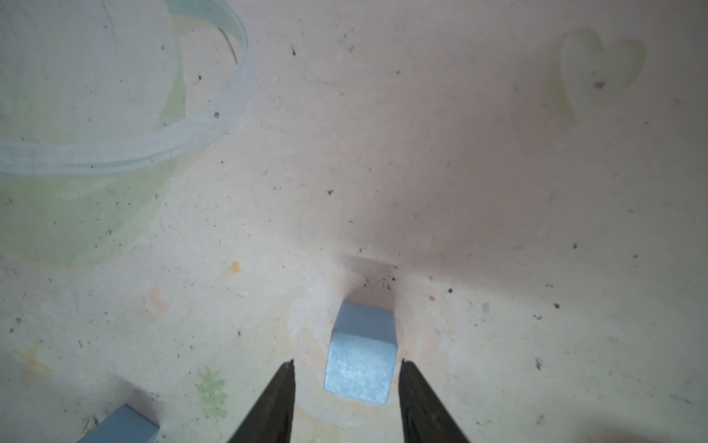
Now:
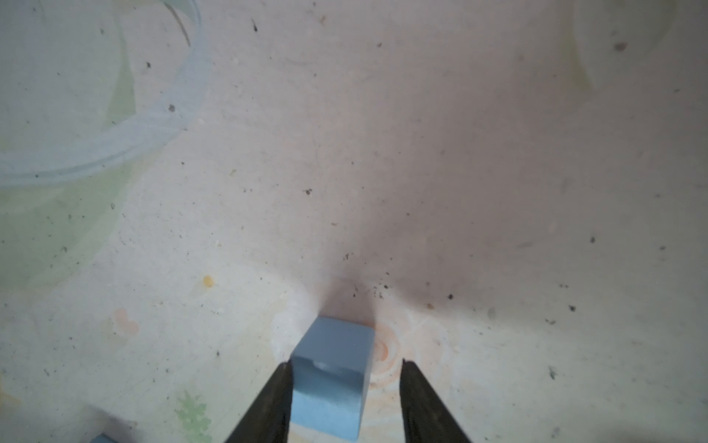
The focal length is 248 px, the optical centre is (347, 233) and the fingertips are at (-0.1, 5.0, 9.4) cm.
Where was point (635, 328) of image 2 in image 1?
[611, 326]
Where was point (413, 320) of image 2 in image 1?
[416, 310]
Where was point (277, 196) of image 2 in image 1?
[302, 195]
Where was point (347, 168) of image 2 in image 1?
[365, 173]
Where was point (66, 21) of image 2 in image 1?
[133, 37]
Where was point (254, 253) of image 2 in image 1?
[279, 243]
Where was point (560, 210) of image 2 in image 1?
[547, 219]
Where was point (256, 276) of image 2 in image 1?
[279, 264]
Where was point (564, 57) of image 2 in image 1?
[553, 90]
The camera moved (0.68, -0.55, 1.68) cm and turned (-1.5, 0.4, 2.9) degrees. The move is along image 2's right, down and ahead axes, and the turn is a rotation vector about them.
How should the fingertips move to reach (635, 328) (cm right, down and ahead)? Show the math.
In image 1: (611, 326)
Lens distortion: small
With the camera's turn undone = (611, 326) rotated by (1.5, -0.4, -2.9) degrees = (609, 305)
Shift in x = 609 - 635 = -26 px
Pixels from centre = 609 - 347 = 262 px
Depth = (focal length × move right - pixels from centre × move ahead) / shift = (248 × 0.68 - 262 × 1.68) / (-26) = (168.64 - 440.16) / (-26) = -271.52 / (-26) = 10.4 cm
Right of the camera ≈ 12.1 cm
Down from the camera ≈ 3.7 cm
From the fingertips = (right, down, depth) - fingertips = (12.1, 3.7, 10.4) - (-0.1, 5.0, 9.4) = (12.2, -1.3, 1.0) cm
Is that point where the fingertips would close? no
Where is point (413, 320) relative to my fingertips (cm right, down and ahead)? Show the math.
In image 1: (416, 310)
Lens distortion: small
With the camera's turn undone = (416, 310) rotated by (1.5, -0.4, -2.9) degrees = (417, 299)
Shift in y = 299 - 320 = -21 px
Pixels from centre = 299 - 233 = 66 px
Depth = (focal length × move down - pixels from centre × move ahead) / shift = (248 × (-0.55) - 66 × 1.68) / (-21) = (-136.4 - 110.88) / (-21) = -247.28 / (-21) = 11.8 cm
Right of the camera ≈ 3.2 cm
Down from the camera ≈ 3.8 cm
From the fingertips = (right, down, depth) - fingertips = (3.2, 3.8, 11.8) - (-0.1, 5.0, 9.4) = (3.3, -1.2, 2.4) cm
Is that point where the fingertips would close? no
